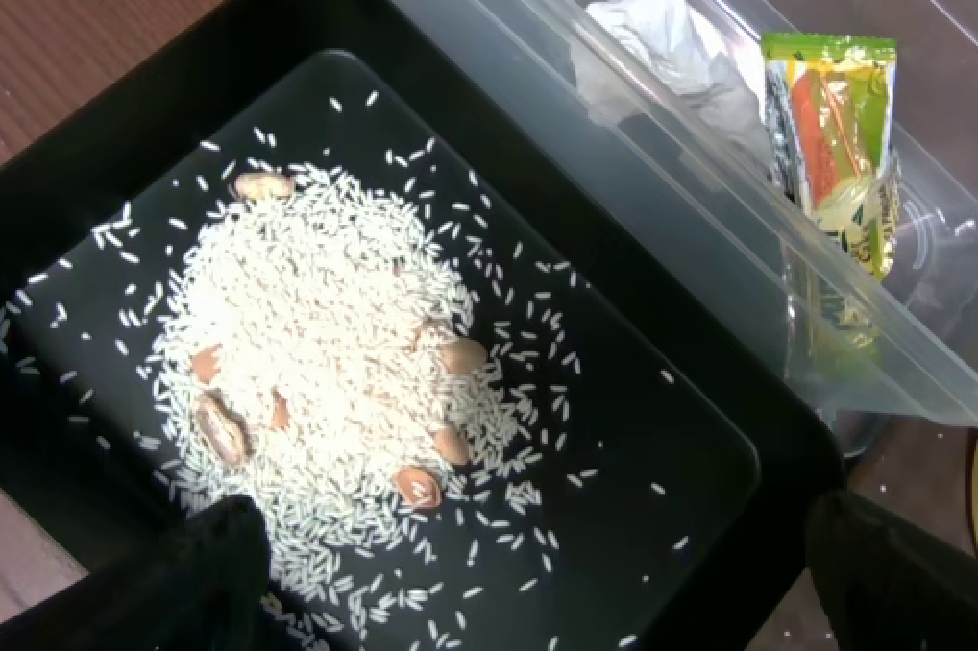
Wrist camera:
Query: What's the approach distance from the fingertips to the black tub at x=713, y=436?
Result: 13.0 centimetres
Query: Relative to my fingertips, how far to the side is the black tub at x=713, y=436?
Result: Right: 7.2 centimetres
